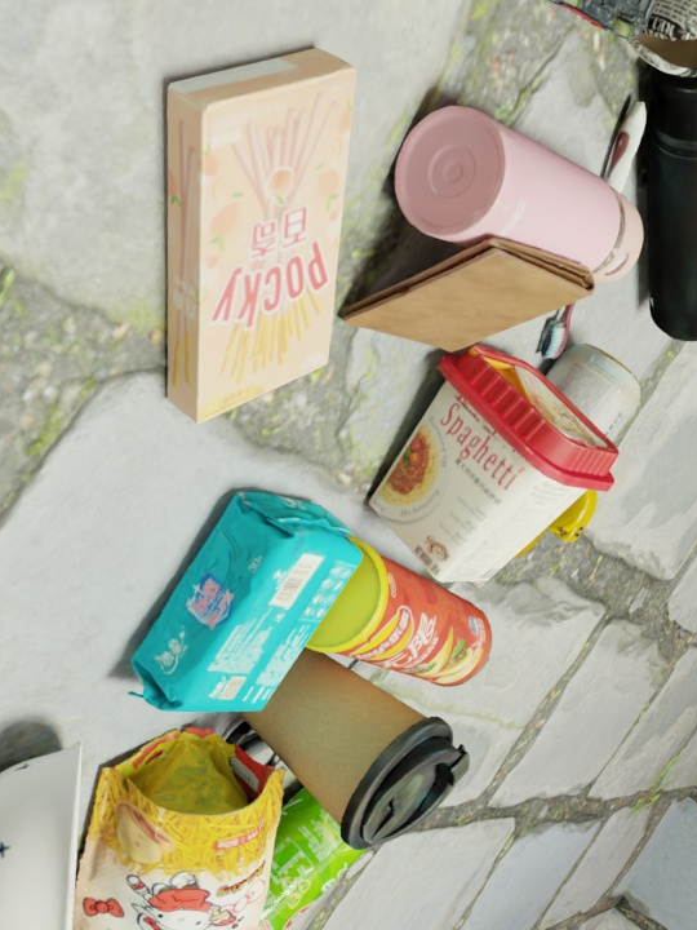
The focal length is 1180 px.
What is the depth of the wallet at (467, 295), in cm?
65.1
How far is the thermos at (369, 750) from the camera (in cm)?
73.7
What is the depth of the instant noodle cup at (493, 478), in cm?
75.5
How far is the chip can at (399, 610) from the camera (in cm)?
79.9
